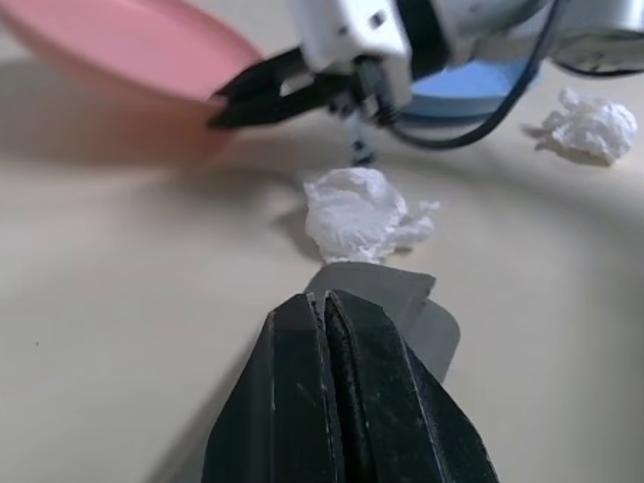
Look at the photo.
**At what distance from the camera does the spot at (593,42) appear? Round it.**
30 cm

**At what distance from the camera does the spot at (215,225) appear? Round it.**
30 cm

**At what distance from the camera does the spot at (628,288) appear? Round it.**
30 cm

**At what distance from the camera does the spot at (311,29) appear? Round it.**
26 cm

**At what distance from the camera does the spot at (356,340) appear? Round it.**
7 cm

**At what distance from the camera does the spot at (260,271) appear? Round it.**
27 cm

